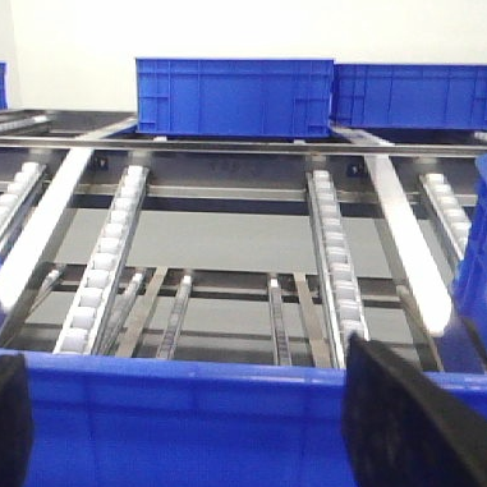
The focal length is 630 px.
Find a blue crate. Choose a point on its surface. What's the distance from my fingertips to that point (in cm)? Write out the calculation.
Where the fingertips would meet: at (189, 393), depth ≈ 11.7 cm
Blue crate: at (187, 97), depth ≈ 139.1 cm
Forward = object depth - fingertip depth = 139.1 - 11.7 = 127.4 cm
Right of the fingertips ≈ 2.7 cm
Down from the fingertips ≈ -30.4 cm
Total distance = sqrt(forward^2 + right^2 + down^2) = sqrt(127.4^2 + 2.7^2 + (-30.4)^2) = 131.0 cm
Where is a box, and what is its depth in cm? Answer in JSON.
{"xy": [170, 451], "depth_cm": 42.5}
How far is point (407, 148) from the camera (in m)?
1.032
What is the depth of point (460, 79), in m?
1.629
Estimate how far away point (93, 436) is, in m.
0.425
